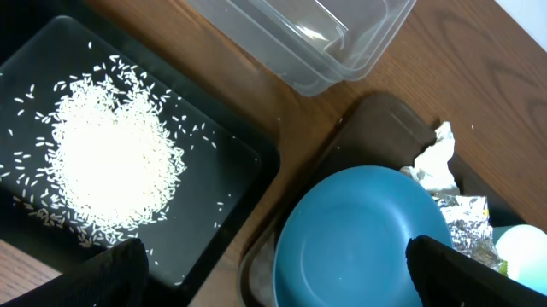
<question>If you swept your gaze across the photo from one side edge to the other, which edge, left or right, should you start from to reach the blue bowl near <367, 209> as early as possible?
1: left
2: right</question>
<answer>2</answer>
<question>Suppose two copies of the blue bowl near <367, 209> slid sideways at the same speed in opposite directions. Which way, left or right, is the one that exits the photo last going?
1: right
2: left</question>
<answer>2</answer>
